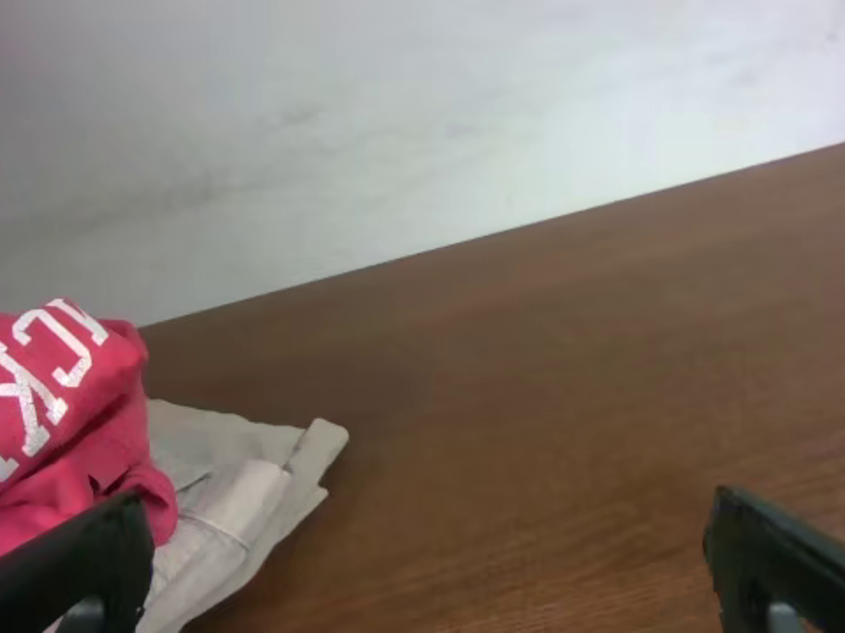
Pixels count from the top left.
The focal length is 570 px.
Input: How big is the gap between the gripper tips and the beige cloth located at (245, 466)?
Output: 209 millimeters
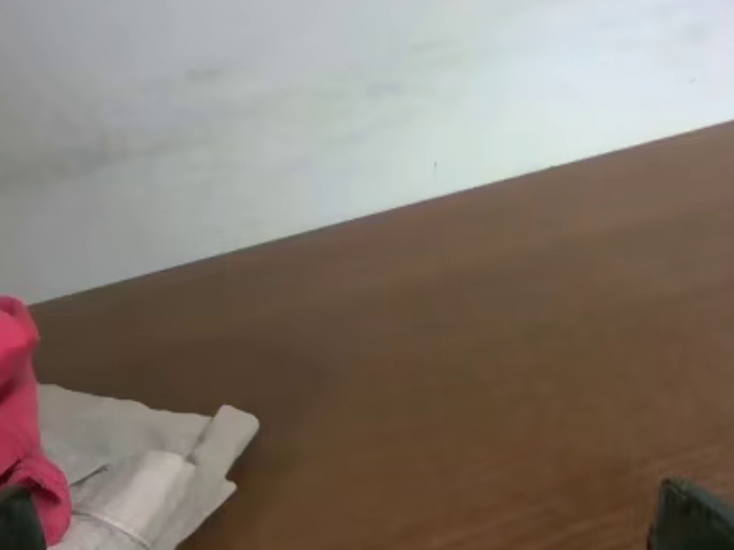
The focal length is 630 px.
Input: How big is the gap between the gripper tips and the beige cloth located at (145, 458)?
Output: 208 millimeters
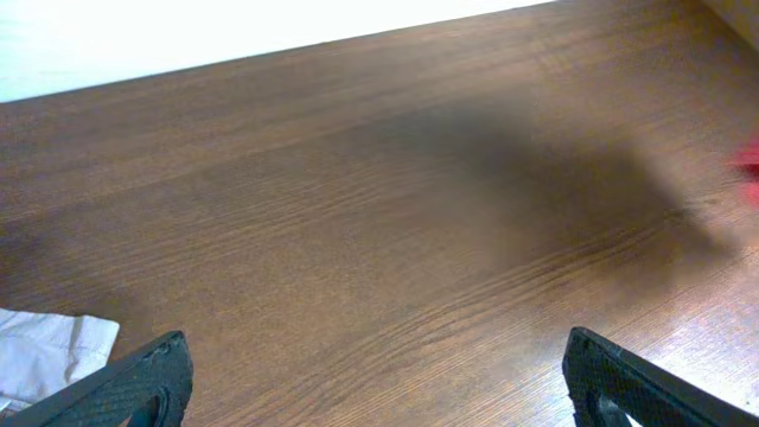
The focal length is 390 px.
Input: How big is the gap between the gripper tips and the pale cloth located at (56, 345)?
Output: 344 millimeters
